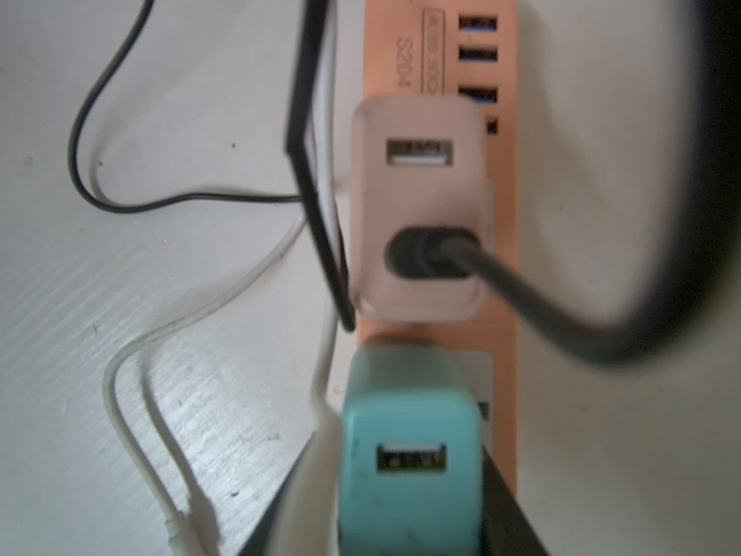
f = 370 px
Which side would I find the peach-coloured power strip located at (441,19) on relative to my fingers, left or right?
Right.
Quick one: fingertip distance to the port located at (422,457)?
3.1 centimeters.
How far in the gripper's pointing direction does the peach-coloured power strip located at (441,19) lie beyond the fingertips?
7.2 centimeters.
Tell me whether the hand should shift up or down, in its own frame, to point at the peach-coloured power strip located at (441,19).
Up.
